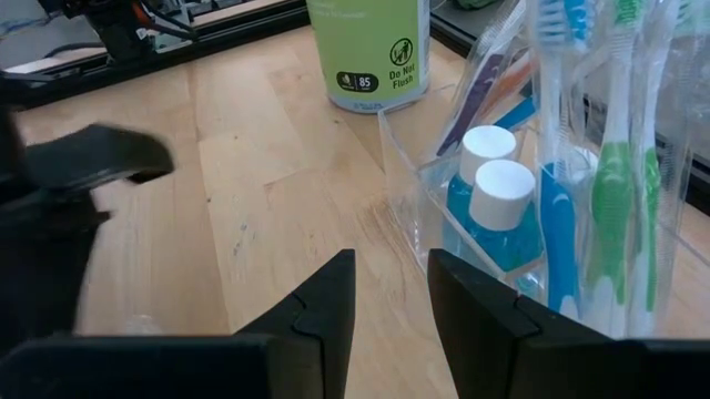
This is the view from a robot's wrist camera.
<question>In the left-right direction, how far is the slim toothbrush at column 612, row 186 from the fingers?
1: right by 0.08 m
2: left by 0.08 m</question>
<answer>1</answer>
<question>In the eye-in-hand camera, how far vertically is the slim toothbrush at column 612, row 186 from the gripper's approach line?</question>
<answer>up by 0.02 m</answer>
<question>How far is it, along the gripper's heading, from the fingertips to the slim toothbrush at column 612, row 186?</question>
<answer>0.02 m</answer>
